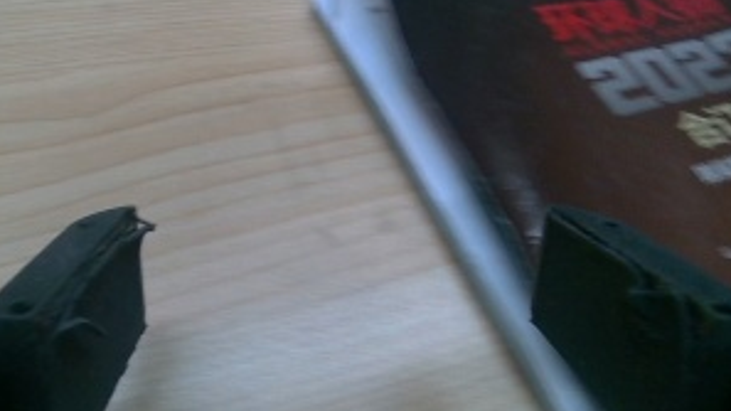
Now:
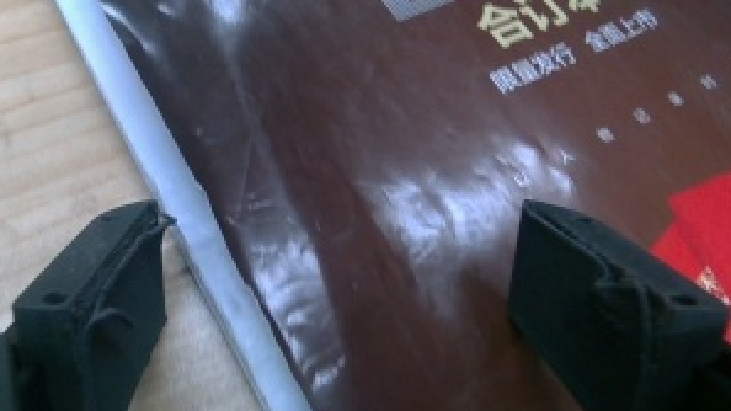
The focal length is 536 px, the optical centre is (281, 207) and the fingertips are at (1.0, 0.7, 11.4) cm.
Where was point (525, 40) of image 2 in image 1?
[721, 144]
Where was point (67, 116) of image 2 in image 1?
[364, 155]
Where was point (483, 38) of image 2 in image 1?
[686, 138]
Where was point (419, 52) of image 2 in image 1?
[636, 142]
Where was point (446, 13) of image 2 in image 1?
[654, 114]
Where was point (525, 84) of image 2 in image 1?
[723, 179]
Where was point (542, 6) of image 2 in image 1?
out of view
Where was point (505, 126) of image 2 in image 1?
[712, 211]
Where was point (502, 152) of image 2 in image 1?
[711, 231]
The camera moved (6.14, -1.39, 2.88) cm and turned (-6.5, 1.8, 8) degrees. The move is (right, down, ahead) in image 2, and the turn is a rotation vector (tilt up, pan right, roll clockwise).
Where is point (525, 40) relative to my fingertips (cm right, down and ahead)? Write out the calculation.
Match in image 1: (721, 144)
Lens distortion: small
Without the rotation = (721, 144) rotated by (6.5, -1.8, -8) degrees = (687, 24)
Parallax in x = 687 - 525 = 162 px
Pixels from centre = 687 - 281 = 406 px
Depth = (focal length × move right - pixels from centre × move ahead) / parallax = (536 × 6.14 - 406 × 2.88) / 162 = (3291.04 - 1169.28) / 162 = 2121.76 / 162 = 13.1 cm
Right of the camera = (x - centre x) × depth / focal length = (525 - 281) × 13.1 / 536 = 6.0 cm
Down from the camera = (y - centre y) × depth / focal length = (40 - 207) × 13.1 / 536 = -4.1 cm
From the fingertips = (right, down, depth) - fingertips = (6.0, -4.1, 13.1) - (1.0, 0.7, 11.4) = (5.0, -4.8, 1.7) cm
Between the fingers? no
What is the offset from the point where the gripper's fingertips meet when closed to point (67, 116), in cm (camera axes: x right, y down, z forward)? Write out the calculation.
Match in image 1: (364, 155)
Lens distortion: small
Without the rotation = (364, 155) rotated by (6.5, -1.8, -8) degrees = (336, 83)
Parallax in x = 336 - 67 = 269 px
Pixels from centre = 336 - 281 = 55 px
Depth = (focal length × move right - pixels from centre × move ahead) / parallax = (536 × 6.14 - 55 × 2.88) / 269 = (3291.04 - 158.4) / 269 = 3132.64 / 269 = 11.6 cm
Right of the camera = (x - centre x) × depth / focal length = (67 - 281) × 11.6 / 536 = -4.6 cm
Down from the camera = (y - centre y) × depth / focal length = (116 - 207) × 11.6 / 536 = -2.0 cm
From the fingertips = (right, down, depth) - fingertips = (-4.6, -2.0, 11.6) - (1.0, 0.7, 11.4) = (-5.6, -2.7, 0.2) cm
Between the fingers? no
